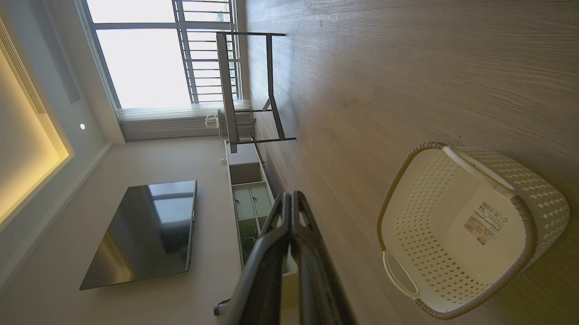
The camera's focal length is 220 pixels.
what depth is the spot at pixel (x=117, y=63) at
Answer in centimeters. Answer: 304.1 cm
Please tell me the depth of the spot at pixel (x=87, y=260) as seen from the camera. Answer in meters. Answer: 1.662 m
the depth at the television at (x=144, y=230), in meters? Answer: 1.794 m
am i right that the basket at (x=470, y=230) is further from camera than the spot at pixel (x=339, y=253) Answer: No
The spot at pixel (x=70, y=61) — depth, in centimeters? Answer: 264.4 cm
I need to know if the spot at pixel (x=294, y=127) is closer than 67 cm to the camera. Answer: No
